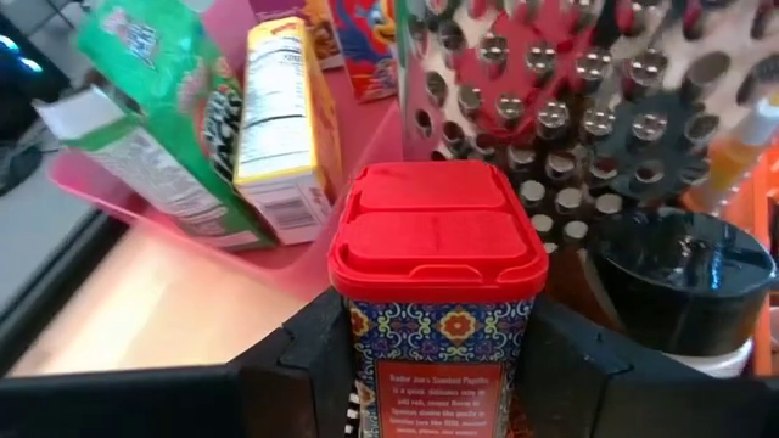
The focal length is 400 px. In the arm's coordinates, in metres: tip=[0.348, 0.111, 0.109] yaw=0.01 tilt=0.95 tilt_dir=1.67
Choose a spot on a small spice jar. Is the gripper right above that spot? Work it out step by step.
Small spice jar: pixel (435, 263)
Going straight down, the gripper lands at: (429, 291)
Error right in the image ≈ 0.002 m
Error up in the image ≈ -0.009 m, after correcting for the viewing angle (in raw pixels, the point is above the landing spot)
Image right, in the arm's axes = (cos(yaw), sin(yaw)) = (cos(0.01), sin(0.01)) = (1.000, 0.010)
Image up, in the arm's axes = (-sin(yaw), cos(yaw)) = (-0.010, 1.000)
Move = error right × image right + error up × image up = 0.002 × (1.000, 0.010) + (-0.009) × (-0.010, 1.000) = (0.002, -0.009) m
Target = tip + move = (0.348, 0.111) + (0.002, -0.009) = (0.350, 0.102) m
Length of the move = √(0.002² + (-0.009)²) = 0.009 m
Lined up (within 0.02 m)? 0.009 < 0.02, so yes
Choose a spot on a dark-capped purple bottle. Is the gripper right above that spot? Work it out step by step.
Dark-capped purple bottle: pixel (694, 274)
Going straight down, the gripper lands at: (429, 291)
Error right in the image ≈ 0.067 m
Error up in the image ≈ -0.001 m
Image right, in the arm's axes = (cos(yaw), sin(yaw)) = (cos(0.01), sin(0.01)) = (1.000, 0.010)
Image up, in the arm's axes = (-sin(yaw), cos(yaw)) = (-0.010, 1.000)
Move = error right × image right + error up × image up = 0.067 × (1.000, 0.010) + (-0.001) × (-0.010, 1.000) = (0.067, 0.000) m
Target = tip + move = (0.348, 0.111) + (0.067, 0.000) = (0.415, 0.111) m
Length of the move = √(0.067² + 0.000²) = 0.067 m
Lined up (within 0.02 m)? 0.067 ≥ 0.02, so no
